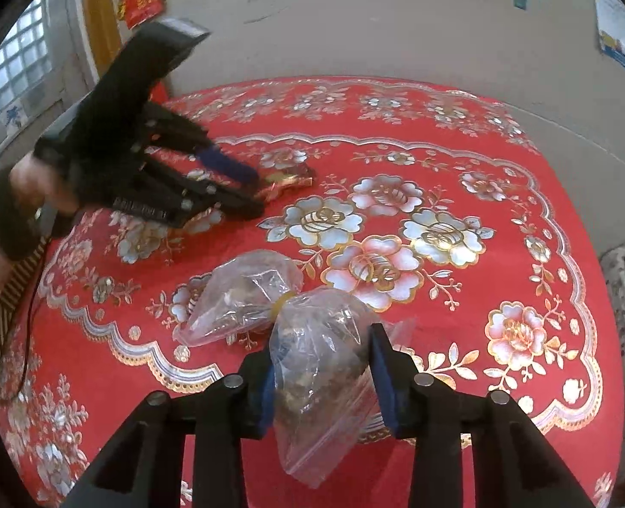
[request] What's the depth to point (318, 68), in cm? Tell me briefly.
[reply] Its depth is about 48 centimeters.
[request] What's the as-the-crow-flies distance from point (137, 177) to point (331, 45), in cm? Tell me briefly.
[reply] Around 52 centimeters.
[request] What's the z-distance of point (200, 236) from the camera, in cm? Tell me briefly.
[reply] I'd estimate 20 centimeters.
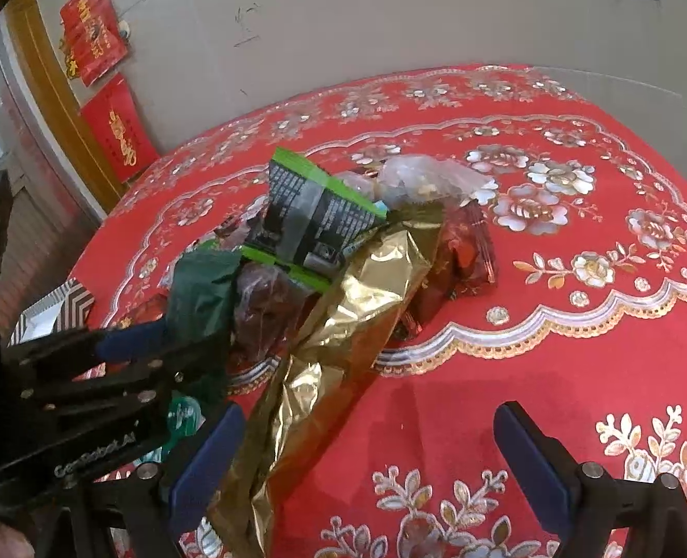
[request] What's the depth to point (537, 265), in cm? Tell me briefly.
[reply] Its depth is about 16 centimeters.
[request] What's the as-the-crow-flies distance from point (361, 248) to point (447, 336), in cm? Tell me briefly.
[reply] Around 6 centimeters.
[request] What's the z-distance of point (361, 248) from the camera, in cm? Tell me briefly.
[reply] I'd estimate 15 centimeters.
